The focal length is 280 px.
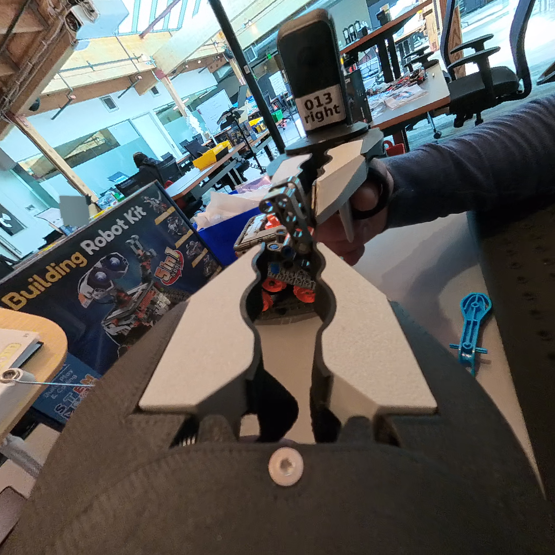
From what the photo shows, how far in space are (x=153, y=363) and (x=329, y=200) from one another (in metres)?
0.11

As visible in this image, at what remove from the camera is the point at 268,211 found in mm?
128

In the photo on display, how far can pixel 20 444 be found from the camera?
237 millimetres

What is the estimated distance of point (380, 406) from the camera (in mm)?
62

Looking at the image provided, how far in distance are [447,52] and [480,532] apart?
3.29 m

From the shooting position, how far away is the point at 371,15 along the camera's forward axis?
3.91 m

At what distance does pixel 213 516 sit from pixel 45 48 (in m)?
6.20

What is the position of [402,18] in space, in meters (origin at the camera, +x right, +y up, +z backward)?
(0.897, 1.868, -1.920)

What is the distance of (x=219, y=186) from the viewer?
3.46 metres

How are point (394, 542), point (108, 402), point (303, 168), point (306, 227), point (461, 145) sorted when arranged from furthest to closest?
point (461, 145), point (303, 168), point (306, 227), point (108, 402), point (394, 542)

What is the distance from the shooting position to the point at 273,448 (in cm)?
5.2

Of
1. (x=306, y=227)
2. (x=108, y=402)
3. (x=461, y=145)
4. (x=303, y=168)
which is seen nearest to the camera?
(x=108, y=402)

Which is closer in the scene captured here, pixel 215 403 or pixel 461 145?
pixel 215 403

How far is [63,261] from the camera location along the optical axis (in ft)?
1.14

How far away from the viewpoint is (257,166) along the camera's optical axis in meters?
3.25

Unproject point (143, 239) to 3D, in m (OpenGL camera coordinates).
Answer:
(-0.201, 0.060, -0.423)

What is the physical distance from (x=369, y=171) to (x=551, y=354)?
0.19 metres

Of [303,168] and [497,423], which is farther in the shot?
[303,168]

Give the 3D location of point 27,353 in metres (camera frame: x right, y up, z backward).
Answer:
(-0.215, -0.064, -0.249)

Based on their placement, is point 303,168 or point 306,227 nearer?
point 306,227

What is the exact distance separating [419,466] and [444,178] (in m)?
0.33

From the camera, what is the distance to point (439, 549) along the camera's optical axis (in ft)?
0.13

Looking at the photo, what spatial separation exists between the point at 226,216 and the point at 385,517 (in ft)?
1.83
